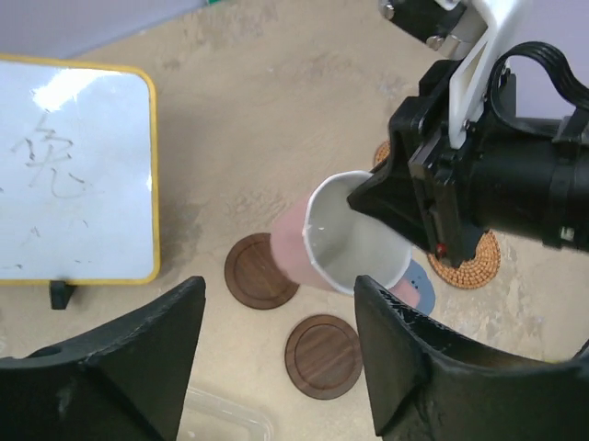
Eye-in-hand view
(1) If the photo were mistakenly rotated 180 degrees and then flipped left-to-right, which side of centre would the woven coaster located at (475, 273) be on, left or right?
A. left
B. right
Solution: B
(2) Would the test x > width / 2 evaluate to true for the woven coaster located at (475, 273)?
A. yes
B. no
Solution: A
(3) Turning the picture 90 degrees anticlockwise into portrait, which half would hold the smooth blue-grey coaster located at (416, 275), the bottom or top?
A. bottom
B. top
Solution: B
